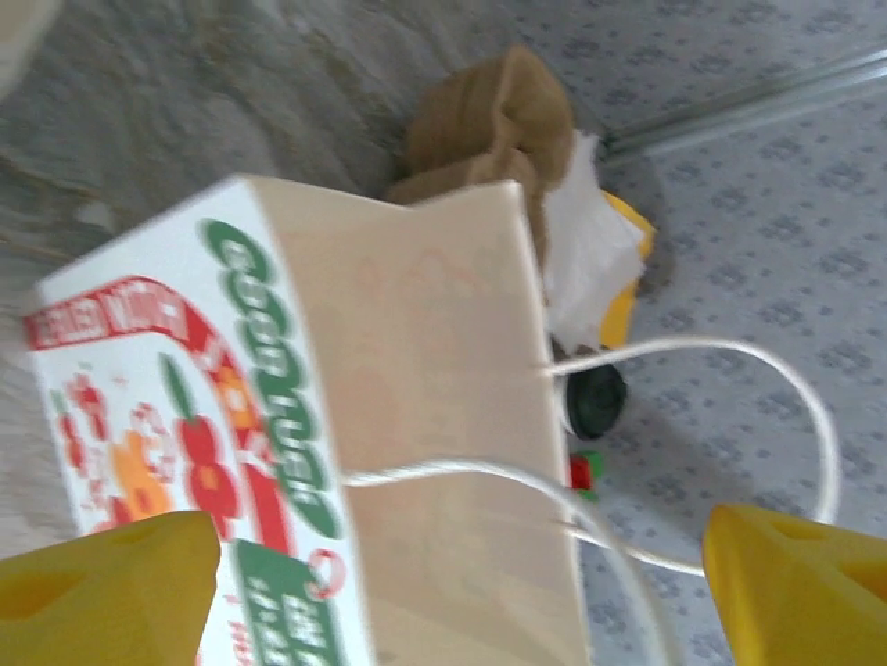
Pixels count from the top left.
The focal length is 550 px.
* **the paper bag at (282, 336) lateral offset from jaws:** Left: 46 millimeters.
